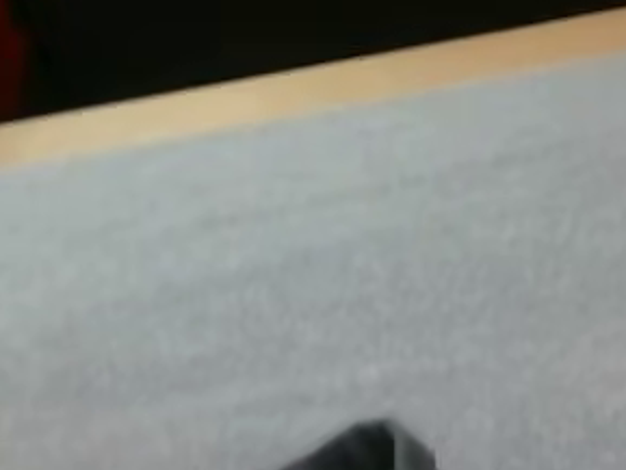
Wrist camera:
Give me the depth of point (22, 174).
0.776 m
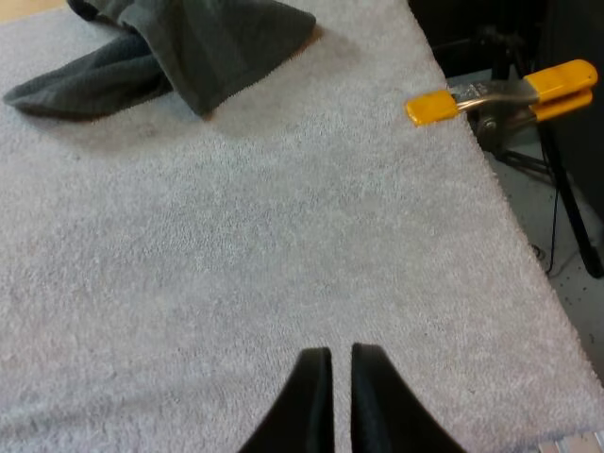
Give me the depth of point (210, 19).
0.457 m
